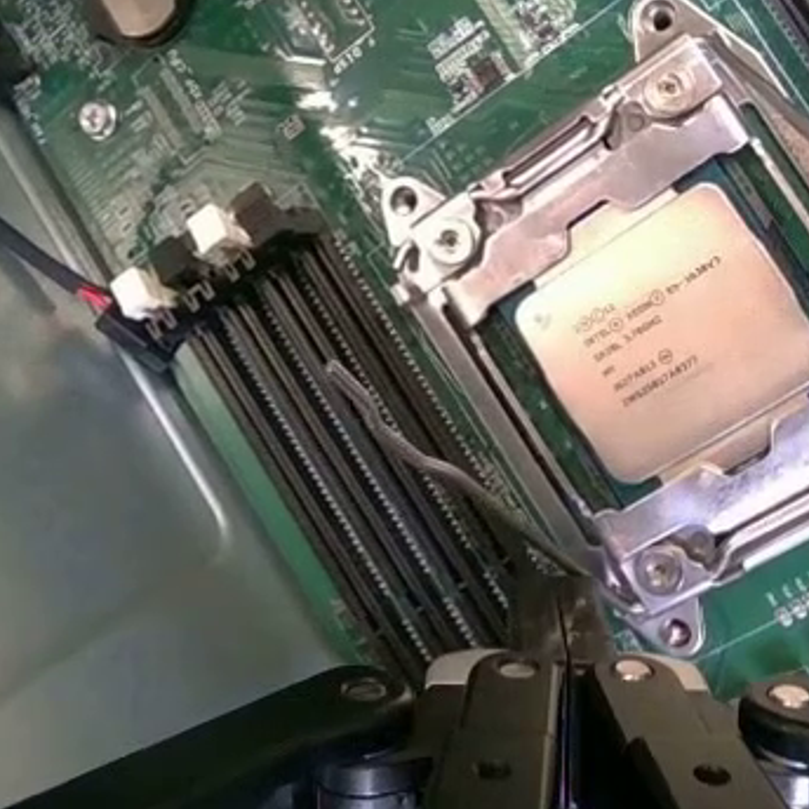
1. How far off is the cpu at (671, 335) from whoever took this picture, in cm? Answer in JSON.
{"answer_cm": 15.7}
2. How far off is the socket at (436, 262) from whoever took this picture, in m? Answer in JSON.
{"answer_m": 0.170}
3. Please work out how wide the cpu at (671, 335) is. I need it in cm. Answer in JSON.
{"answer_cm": 4.3}
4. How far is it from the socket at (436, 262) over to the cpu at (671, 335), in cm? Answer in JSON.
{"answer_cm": 4.5}
